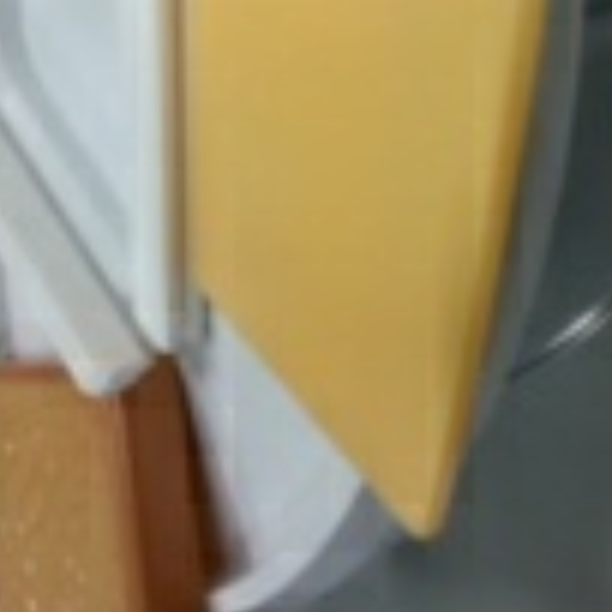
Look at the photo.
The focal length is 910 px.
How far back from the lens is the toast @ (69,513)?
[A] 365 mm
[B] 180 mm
B
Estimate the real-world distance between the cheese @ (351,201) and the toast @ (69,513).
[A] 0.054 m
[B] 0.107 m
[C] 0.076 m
B
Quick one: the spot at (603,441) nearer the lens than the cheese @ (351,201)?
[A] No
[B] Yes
A
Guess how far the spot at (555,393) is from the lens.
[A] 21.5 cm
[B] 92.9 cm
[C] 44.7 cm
A
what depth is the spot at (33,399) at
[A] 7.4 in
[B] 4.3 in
A
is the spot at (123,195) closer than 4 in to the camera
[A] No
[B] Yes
A
